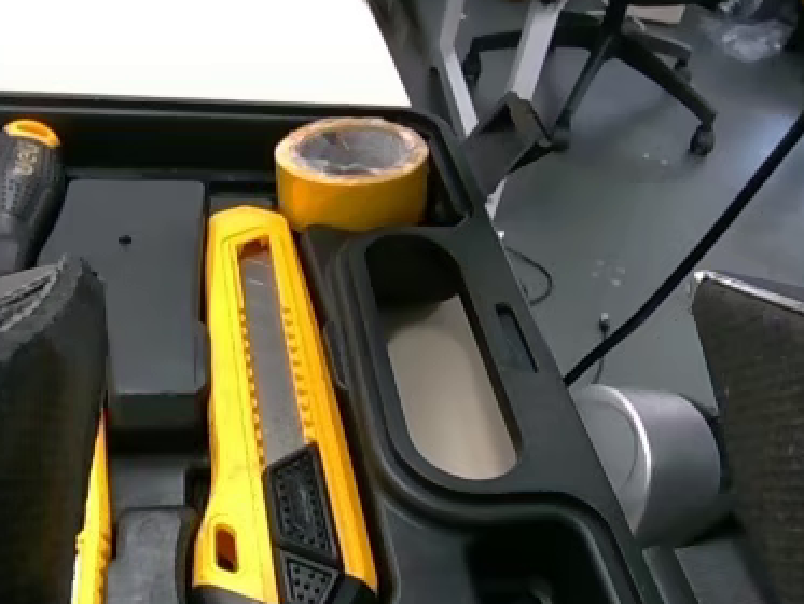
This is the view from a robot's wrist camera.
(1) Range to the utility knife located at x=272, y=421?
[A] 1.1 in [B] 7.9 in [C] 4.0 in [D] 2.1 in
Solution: [B] 7.9 in
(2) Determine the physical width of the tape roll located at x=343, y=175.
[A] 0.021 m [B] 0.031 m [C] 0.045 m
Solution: [C] 0.045 m
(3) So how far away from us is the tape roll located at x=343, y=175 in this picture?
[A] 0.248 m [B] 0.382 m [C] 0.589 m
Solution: [A] 0.248 m
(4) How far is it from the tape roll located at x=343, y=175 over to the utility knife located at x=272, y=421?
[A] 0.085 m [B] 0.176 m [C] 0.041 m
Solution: [A] 0.085 m
